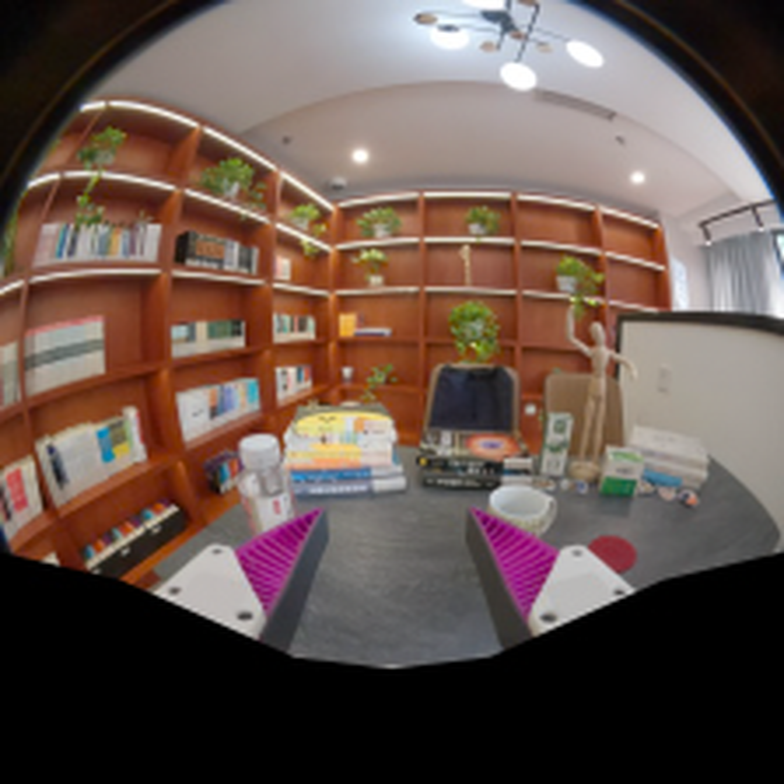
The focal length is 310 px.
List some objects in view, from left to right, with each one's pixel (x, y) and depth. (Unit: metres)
1. green potted plant: [232, 176], 1.185 m
2. wooden bookshelf: [257, 271], 1.840 m
3. clear plastic bottle: [264, 488], 0.255 m
4. green potted plant: [306, 215], 2.116 m
5. book: [348, 320], 2.773 m
6. green potted plant: [372, 260], 2.486 m
7. green potted plant: [379, 376], 2.742 m
8. green potted plant: [383, 222], 2.360 m
9. green potted plant: [474, 327], 2.351 m
10. green potted plant: [481, 222], 2.181 m
11. white ceramic mug: [530, 512], 0.354 m
12. green and white box: [558, 425], 0.551 m
13. green potted plant: [575, 278], 1.986 m
14. wooden mannequin figure: [600, 355], 0.497 m
15. red round coaster: [614, 551], 0.305 m
16. green and white box: [621, 467], 0.448 m

